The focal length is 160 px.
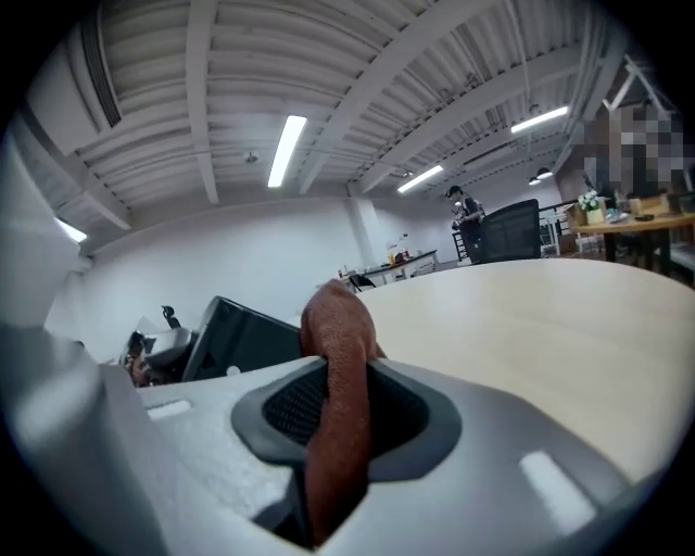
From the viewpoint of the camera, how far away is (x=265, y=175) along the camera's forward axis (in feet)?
8.81

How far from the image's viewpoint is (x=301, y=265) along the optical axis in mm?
3331

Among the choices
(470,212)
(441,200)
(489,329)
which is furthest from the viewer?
(441,200)

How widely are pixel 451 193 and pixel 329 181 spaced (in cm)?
283.7

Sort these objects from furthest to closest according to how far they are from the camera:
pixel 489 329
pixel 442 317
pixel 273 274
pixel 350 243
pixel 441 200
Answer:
pixel 441 200 → pixel 350 243 → pixel 273 274 → pixel 442 317 → pixel 489 329

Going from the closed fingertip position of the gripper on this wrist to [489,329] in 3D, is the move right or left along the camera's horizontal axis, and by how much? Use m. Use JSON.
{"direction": "right", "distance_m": 0.218}

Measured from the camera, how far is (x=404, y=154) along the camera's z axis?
108.93 inches

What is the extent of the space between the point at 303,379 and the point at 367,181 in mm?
4531

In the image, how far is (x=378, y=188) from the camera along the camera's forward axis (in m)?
4.66

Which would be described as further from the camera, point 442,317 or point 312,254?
point 312,254

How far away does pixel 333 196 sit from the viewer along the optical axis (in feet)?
12.59

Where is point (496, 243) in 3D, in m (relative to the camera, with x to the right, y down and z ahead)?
(1.019, -0.238, 0.889)

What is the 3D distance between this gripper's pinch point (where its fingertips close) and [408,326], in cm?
23.7

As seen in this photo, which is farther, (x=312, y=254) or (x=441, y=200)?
(x=441, y=200)

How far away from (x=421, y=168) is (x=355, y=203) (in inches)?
86.73

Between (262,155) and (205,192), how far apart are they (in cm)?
143.2

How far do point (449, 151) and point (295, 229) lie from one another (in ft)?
14.15

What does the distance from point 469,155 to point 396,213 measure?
2714mm

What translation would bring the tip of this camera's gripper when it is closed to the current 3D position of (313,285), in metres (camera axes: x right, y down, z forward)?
(-0.753, 0.091, 3.315)

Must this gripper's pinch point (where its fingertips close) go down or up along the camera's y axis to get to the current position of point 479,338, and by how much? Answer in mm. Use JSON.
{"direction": "down", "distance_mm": 32}

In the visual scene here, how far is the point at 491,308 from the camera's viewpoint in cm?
24.5

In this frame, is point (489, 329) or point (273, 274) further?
point (273, 274)

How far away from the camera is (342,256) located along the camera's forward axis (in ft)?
12.63

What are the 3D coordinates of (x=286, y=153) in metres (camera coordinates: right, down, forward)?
(-0.759, -1.506, 1.621)

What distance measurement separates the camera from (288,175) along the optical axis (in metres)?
2.92

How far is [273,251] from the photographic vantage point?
10.065ft

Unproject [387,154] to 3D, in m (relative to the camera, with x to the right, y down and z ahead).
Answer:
(0.828, -2.695, 3.020)
